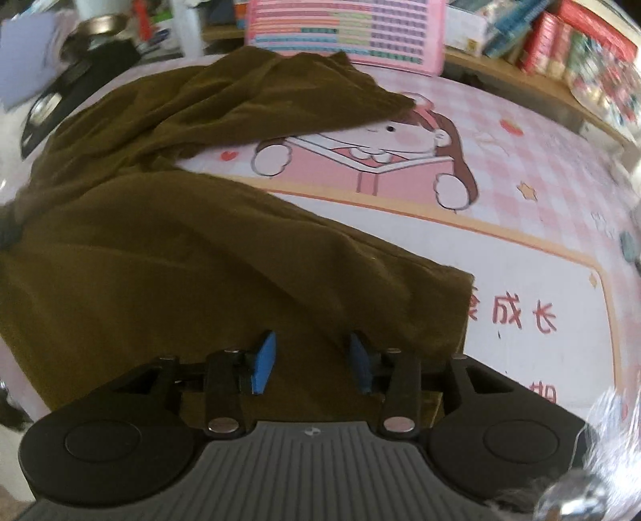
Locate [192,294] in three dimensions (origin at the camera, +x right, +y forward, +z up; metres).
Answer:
(-0.066, 0.159, -0.015)

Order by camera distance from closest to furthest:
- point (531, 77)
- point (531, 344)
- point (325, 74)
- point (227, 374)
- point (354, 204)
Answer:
1. point (227, 374)
2. point (531, 344)
3. point (354, 204)
4. point (325, 74)
5. point (531, 77)

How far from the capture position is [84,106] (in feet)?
1.291

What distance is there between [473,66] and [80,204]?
1.796 ft

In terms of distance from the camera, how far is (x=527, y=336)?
16.2 centimetres

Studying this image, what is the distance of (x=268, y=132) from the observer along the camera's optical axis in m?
0.265

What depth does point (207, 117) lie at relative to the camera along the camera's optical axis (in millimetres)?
272

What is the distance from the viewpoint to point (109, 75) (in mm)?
440

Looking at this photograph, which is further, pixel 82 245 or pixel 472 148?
pixel 472 148

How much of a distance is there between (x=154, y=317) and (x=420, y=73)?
0.464 metres

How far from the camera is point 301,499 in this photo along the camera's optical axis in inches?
1.48

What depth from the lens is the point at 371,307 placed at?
0.471 feet

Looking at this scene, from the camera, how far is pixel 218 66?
308 millimetres

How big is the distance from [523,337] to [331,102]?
10.85 inches

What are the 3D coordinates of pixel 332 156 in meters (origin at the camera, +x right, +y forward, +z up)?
(0.020, 0.253, 0.099)

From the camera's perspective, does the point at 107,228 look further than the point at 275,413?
Yes

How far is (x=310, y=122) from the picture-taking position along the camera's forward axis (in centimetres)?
26.9

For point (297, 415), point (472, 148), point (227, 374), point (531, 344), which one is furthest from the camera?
point (472, 148)

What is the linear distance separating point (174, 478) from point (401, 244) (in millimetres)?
192

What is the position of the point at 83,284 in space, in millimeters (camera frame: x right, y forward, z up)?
(-148, 155, -11)

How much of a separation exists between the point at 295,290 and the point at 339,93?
9.58 inches

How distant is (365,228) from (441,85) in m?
0.317
